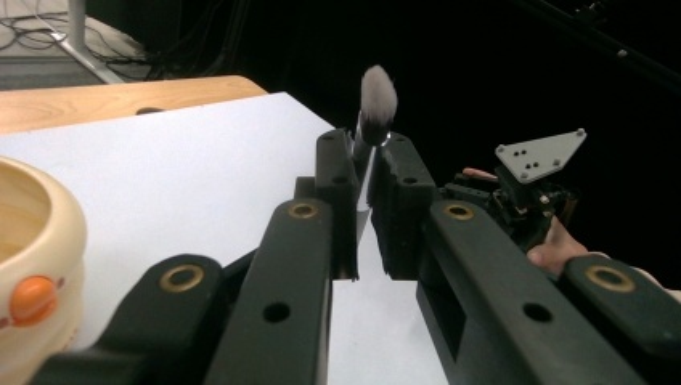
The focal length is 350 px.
Let me know the depth of point (542, 146). Answer in centimetres. Answer: 33.3
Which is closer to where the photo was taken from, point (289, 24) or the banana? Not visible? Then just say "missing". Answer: missing
Estimate the distance that separates point (224, 209) and point (357, 303). Answer in centimetres. Answer: 16.2
